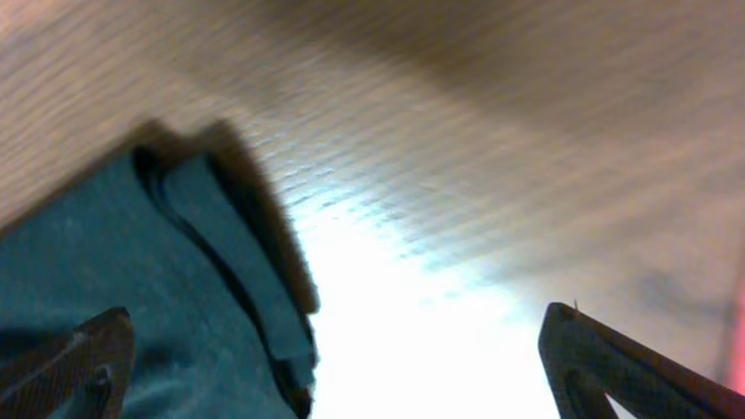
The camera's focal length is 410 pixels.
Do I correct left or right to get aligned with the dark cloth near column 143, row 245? left
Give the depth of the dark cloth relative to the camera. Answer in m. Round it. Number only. 0.17
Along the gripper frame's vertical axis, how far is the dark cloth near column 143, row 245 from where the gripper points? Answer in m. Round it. down by 0.02
